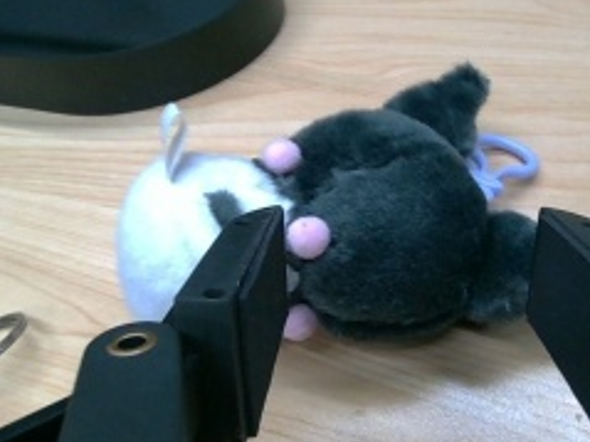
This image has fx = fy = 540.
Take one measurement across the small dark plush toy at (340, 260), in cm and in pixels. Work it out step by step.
Actual size: about 5.9 cm
Endpoints: (301, 132), (364, 340)
Size in the image = sqrt((364 - 301)^2 + (340 - 132)^2) = 217 px
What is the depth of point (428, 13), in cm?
28.0
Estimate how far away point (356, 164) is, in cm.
13.8
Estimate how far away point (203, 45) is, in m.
0.237
